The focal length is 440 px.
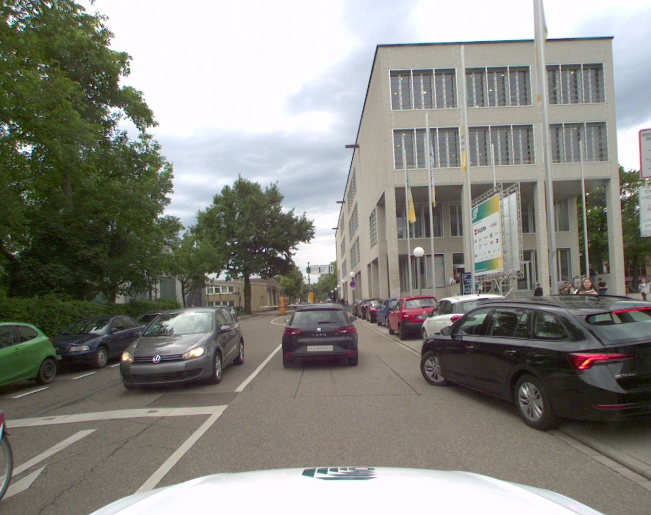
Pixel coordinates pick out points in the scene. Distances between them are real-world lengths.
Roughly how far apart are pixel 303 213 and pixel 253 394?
52.7 metres

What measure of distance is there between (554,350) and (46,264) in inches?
747

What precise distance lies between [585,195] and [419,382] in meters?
24.1

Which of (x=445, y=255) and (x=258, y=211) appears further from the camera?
(x=258, y=211)

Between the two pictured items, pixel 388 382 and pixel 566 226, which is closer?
pixel 388 382

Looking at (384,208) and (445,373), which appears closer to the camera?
(445,373)

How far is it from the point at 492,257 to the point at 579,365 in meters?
14.3

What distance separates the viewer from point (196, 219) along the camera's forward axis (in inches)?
2510

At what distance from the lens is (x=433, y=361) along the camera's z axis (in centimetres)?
756

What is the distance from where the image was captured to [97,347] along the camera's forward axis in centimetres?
1194

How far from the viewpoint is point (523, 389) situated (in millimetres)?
5078

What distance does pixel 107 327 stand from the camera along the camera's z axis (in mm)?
12922

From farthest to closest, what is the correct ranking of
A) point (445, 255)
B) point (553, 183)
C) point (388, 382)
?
point (445, 255) > point (553, 183) > point (388, 382)

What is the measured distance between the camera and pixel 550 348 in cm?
474

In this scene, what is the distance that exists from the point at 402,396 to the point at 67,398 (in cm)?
565

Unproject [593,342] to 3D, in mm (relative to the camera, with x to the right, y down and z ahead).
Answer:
(2616, 820, 4236)

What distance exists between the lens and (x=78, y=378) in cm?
984

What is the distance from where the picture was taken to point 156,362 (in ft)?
24.9

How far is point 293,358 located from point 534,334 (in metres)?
5.49

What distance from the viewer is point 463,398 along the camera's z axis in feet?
20.7

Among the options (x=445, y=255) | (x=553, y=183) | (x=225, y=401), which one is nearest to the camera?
(x=225, y=401)

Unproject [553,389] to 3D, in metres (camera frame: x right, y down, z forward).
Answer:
(2.41, 1.39, 4.56)

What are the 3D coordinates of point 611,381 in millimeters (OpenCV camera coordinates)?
(2758, 1178, 4150)
